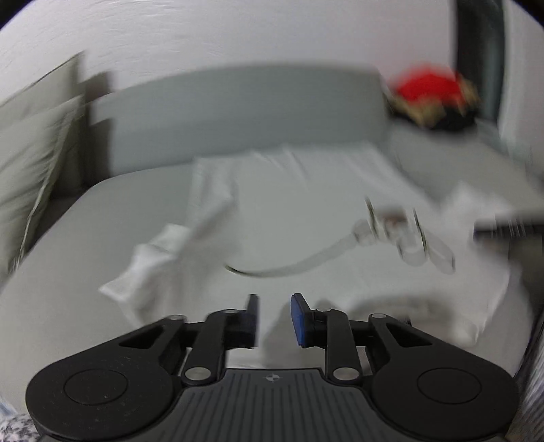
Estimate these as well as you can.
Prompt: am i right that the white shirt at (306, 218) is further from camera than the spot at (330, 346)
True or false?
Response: True

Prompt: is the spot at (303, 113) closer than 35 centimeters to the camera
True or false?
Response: False

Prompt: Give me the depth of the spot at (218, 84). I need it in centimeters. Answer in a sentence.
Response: Looking through the camera, the spot at (218, 84) is about 55.4 centimeters away.

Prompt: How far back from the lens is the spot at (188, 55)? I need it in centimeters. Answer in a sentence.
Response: The depth of the spot at (188, 55) is 58.8 centimeters.

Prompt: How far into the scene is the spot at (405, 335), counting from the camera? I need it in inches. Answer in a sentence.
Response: The spot at (405, 335) appears at a camera distance of 3.1 inches.

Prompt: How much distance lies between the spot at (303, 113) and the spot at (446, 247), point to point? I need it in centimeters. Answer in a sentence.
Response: Measured point to point, the spot at (303, 113) and the spot at (446, 247) are 47.9 centimeters apart.

